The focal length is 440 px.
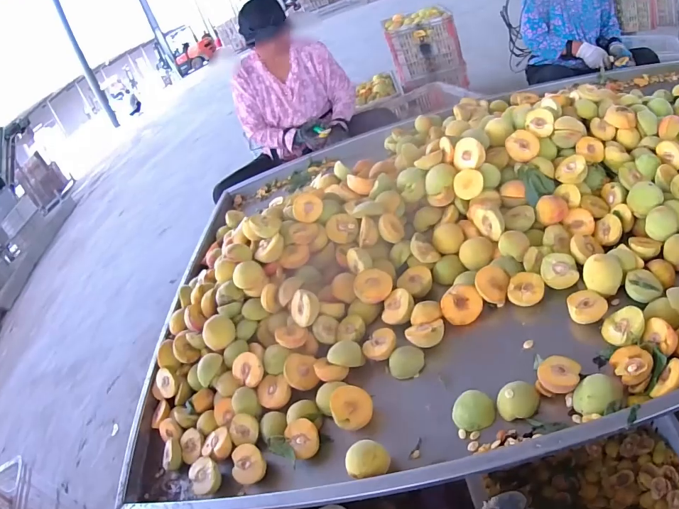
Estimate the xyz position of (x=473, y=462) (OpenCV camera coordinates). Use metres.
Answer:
(0.164, 0.269, 0.496)

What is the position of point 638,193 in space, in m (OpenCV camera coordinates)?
(0.529, -0.127, 0.652)

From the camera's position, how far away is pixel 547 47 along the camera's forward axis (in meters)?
1.421

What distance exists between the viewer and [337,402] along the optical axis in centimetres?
62.1

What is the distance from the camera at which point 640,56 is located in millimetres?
1313

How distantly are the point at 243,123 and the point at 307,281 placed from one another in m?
0.943

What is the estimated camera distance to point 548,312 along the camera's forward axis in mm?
627

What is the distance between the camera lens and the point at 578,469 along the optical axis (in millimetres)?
584

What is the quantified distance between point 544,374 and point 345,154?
1051 mm

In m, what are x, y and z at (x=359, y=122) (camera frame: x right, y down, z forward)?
(0.055, -0.464, 1.498)

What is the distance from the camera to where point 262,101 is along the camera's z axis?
1.558 m

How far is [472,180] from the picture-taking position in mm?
793

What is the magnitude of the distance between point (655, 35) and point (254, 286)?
7.250 ft

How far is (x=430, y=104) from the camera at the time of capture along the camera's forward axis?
6.323 ft

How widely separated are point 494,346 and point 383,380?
0.187 meters

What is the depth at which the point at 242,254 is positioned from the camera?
0.857 meters
